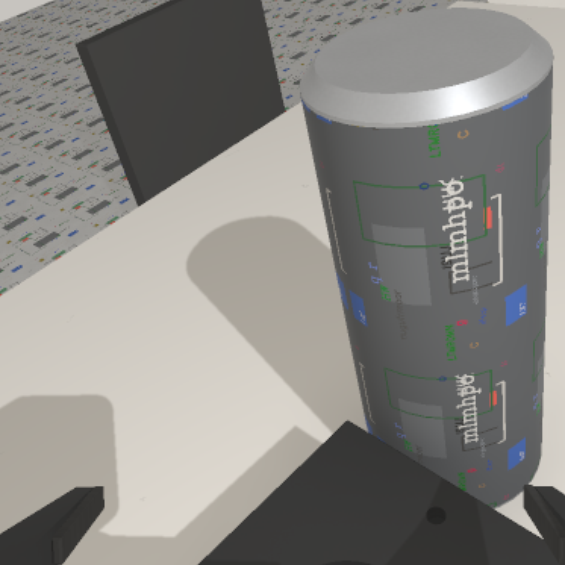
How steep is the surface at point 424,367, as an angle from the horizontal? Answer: 90 degrees.
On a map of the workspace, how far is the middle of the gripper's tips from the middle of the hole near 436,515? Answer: 2.7 cm.
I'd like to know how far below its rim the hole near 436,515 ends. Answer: 0.4 cm.
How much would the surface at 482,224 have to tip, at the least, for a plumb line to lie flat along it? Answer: 0 degrees.
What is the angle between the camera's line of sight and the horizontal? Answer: 37 degrees.
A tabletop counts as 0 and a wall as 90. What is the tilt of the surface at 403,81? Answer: 0 degrees.
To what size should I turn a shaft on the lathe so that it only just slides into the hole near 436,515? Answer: 0.5 cm.
